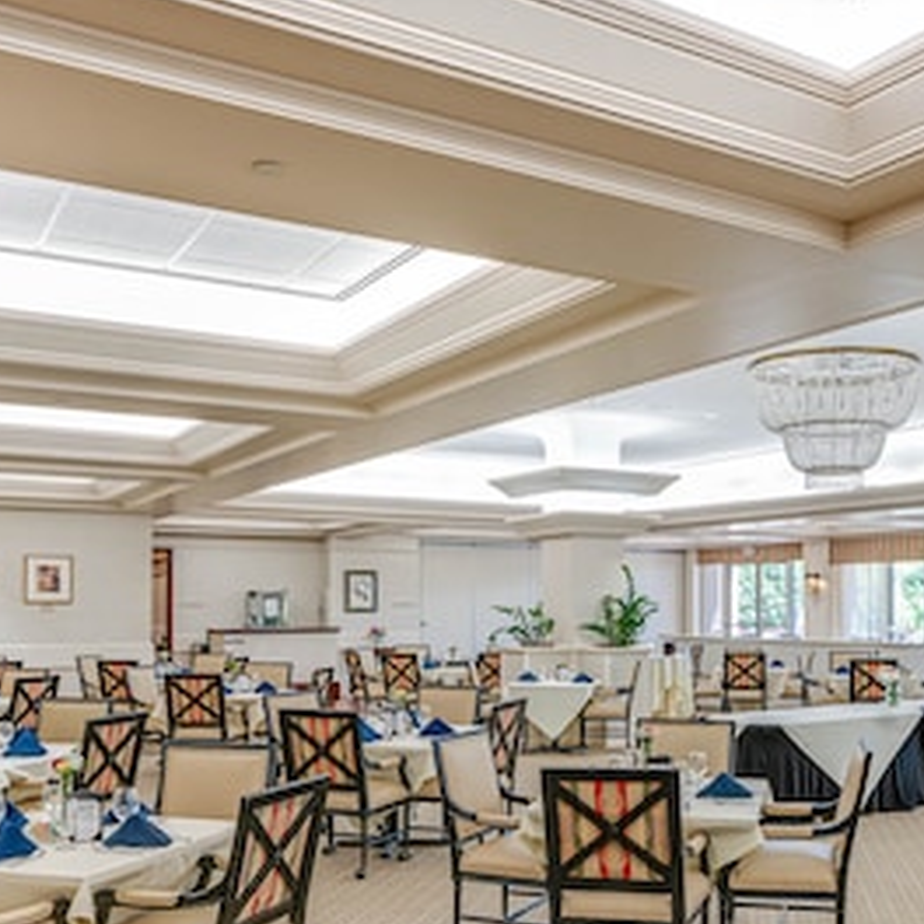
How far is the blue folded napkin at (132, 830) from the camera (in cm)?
386.5
